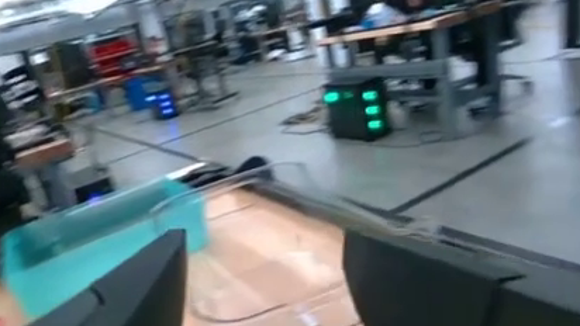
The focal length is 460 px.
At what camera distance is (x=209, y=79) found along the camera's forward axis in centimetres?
550.2

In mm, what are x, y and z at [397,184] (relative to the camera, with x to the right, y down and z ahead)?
(630, 131, 2841)

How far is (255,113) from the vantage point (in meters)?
5.359

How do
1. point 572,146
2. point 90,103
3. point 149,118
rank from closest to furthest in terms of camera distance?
1. point 572,146
2. point 90,103
3. point 149,118

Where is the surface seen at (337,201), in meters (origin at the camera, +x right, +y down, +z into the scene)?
(0.060, 0.051, 0.620)

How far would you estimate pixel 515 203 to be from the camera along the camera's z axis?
7.694 feet

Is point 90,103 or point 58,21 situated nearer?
point 58,21

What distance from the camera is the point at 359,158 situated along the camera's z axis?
11.311 feet

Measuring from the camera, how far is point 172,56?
511.5 centimetres

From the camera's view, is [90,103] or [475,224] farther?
[90,103]

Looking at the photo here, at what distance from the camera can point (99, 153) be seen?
4598 mm

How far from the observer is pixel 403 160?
3.208 meters

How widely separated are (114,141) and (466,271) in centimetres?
532.4

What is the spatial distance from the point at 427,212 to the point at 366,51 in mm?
1984

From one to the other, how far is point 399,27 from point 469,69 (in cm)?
82.7

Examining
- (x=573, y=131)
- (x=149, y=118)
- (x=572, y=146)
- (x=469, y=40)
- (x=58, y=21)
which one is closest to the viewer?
(x=572, y=146)

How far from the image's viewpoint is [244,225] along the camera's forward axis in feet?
2.081

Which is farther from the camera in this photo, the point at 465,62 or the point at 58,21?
the point at 58,21

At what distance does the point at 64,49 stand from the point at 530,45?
4.715 meters

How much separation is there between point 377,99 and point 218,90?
2.550m

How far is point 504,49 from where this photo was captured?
3755 millimetres

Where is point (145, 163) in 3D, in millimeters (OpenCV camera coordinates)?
(-1339, 5, 4104)

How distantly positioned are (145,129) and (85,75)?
947 mm
